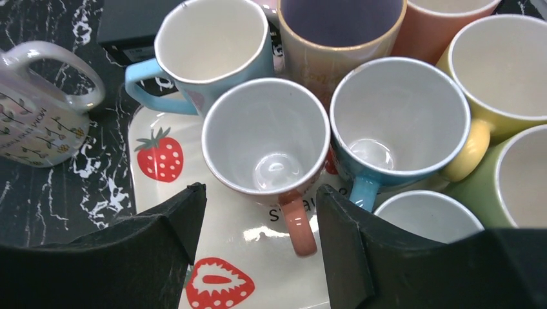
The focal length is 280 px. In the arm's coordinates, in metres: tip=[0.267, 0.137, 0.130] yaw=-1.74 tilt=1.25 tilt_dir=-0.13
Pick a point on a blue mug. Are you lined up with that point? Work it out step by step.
Blue mug: pixel (213, 41)
Spot straight below the gripper: (264, 197)
Error right in the picture ≈ -0.039 m
Error up in the picture ≈ 0.124 m
Picture right, in the arm's axes = (cos(yaw), sin(yaw)) = (cos(-1.74), sin(-1.74)) = (-0.168, -0.986)
Picture up, in the arm's axes = (-sin(yaw), cos(yaw)) = (0.986, -0.168)
Move = error right × picture right + error up × picture up = -0.039 × (-0.168, -0.986) + 0.124 × (0.986, -0.168) = (0.129, 0.018) m
New position = tip + move = (0.267, 0.137) + (0.129, 0.018) = (0.396, 0.155) m
Distance to move = √(0.129² + 0.018²) = 0.130 m
Lined up (within 0.02 m)? 0.130 ≥ 0.02, so no
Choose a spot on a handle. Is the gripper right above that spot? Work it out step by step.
Handle: pixel (145, 70)
Spot straight below the gripper: (264, 197)
Error right in the picture ≈ -0.086 m
Error up in the picture ≈ 0.096 m
Picture right, in the arm's axes = (cos(yaw), sin(yaw)) = (cos(-1.74), sin(-1.74)) = (-0.168, -0.986)
Picture up, in the arm's axes = (-sin(yaw), cos(yaw)) = (0.986, -0.168)
Move = error right × picture right + error up × picture up = -0.086 × (-0.168, -0.986) + 0.096 × (0.986, -0.168) = (0.109, 0.069) m
New position = tip + move = (0.267, 0.137) + (0.109, 0.069) = (0.376, 0.206) m
Distance to move = √(0.109² + 0.069²) = 0.129 m
Lined up (within 0.02 m)? 0.129 ≥ 0.02, so no
